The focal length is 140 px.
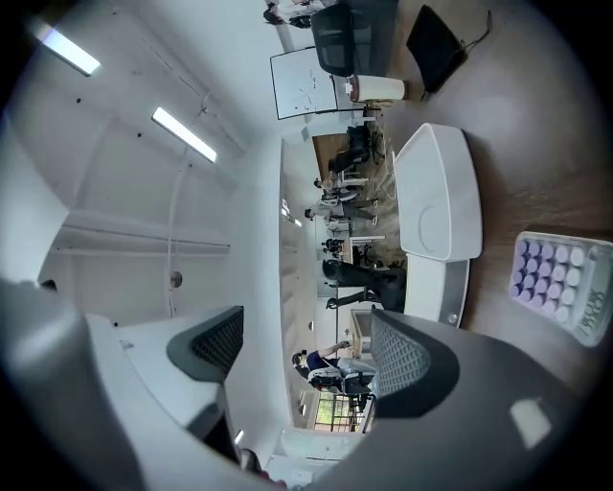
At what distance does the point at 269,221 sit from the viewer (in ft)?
9.432

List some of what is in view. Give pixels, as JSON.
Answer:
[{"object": "calculator", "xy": [564, 287]}]

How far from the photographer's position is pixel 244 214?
9.795 feet

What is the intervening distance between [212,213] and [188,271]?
123.3 cm

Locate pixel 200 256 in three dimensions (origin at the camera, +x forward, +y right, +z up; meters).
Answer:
(2.374, -2.030, -0.283)

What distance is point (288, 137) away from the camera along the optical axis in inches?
119.85

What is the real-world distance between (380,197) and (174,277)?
346.4cm

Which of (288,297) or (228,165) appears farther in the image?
(288,297)

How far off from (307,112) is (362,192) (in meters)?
3.032

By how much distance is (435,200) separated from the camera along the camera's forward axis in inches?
8.28

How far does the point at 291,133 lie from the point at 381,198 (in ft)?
8.246

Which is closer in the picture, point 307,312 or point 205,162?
point 205,162

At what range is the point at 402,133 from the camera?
36.4 centimetres

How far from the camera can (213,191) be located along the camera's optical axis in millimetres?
2584

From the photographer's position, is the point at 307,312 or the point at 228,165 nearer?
the point at 228,165

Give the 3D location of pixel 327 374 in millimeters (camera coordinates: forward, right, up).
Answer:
(1144, 198, -1339)

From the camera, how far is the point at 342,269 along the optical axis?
4.175 feet

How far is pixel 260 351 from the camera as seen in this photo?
266.7 centimetres
